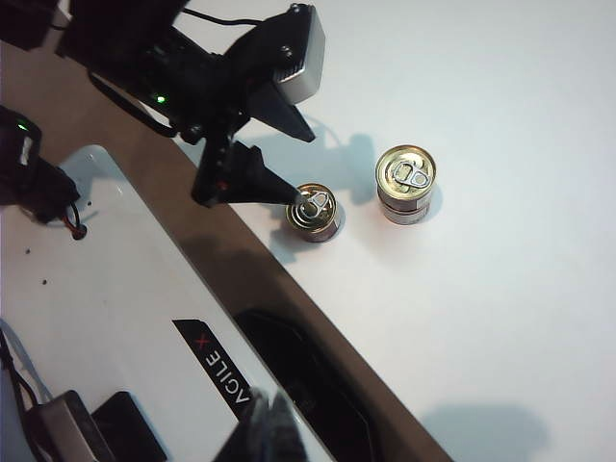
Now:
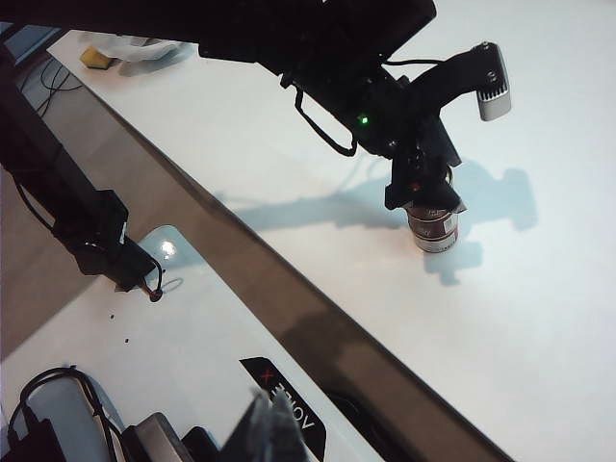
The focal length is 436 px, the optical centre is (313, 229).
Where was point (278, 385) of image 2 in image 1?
[214, 353]
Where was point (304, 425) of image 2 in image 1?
[238, 400]
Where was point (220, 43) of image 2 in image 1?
moved
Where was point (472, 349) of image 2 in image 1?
[425, 338]
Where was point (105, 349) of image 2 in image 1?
[19, 290]
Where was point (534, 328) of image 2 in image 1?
[494, 323]
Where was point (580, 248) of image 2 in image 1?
[558, 240]
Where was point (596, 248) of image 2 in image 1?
[574, 242]
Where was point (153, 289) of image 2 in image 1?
[75, 223]
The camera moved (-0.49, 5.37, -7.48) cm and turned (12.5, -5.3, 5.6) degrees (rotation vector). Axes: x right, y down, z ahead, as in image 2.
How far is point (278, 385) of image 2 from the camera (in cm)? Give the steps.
Same point in image 1: (214, 353)
Lens distortion: small
Without the rotation = (214, 353) rotated by (-12.5, 5.3, -5.6) degrees = (267, 470)
Shift in y = 470 - 385 = 85 px
Pixels from centre = 470 - 229 = 241 px
Depth = (focal length * move down - pixels from centre * move ahead) / shift = (436 * 5.37 - 241 * (-7.48)) / 85 = (2341.32 - (-1802.68)) / 85 = 4144 / 85 = 48.8 cm
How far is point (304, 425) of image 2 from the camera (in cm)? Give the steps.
Same point in image 1: (238, 400)
Lens distortion: small
Without the rotation = (238, 400) rotated by (-12.5, 5.3, -5.6) degrees = (296, 525)
Shift in y = 525 - 425 = 100 px
Pixels from centre = 525 - 229 = 296 px
Depth = (focal length * move down - pixels from centre * move ahead) / shift = (436 * 5.37 - 296 * (-7.48)) / 100 = (2341.32 - (-2214.08)) / 100 = 4555.4 / 100 = 45.6 cm
